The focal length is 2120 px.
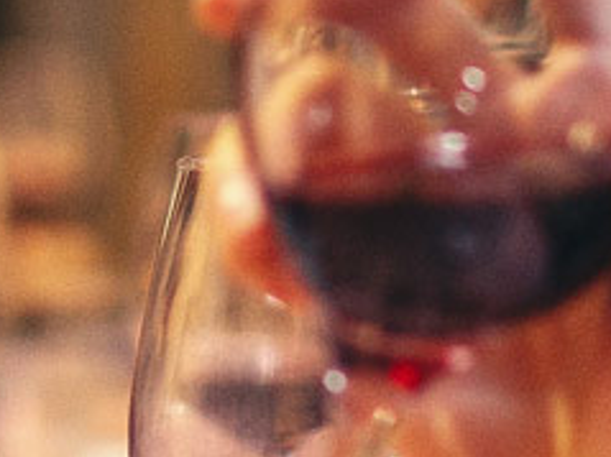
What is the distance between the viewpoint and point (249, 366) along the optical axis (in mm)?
695

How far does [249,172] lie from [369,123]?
0.05 metres

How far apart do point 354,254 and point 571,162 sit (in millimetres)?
59

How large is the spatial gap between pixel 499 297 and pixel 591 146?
0.04 metres

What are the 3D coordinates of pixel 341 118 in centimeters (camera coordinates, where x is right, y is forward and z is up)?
(1, 54, 3)

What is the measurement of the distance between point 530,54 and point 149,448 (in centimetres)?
22

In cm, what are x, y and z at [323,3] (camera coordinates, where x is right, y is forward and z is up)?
(0, 53, 6)

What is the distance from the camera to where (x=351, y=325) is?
1.85ft

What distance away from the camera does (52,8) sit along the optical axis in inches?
214

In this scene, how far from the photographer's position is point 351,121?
54 cm

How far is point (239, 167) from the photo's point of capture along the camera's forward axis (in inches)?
24.0

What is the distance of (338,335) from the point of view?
57 cm

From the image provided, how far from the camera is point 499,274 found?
0.56 metres

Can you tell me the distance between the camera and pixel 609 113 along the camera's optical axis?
56cm

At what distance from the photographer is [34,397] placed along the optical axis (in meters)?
1.73

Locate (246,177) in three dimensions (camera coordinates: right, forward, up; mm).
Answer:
(-17, 603, 14)
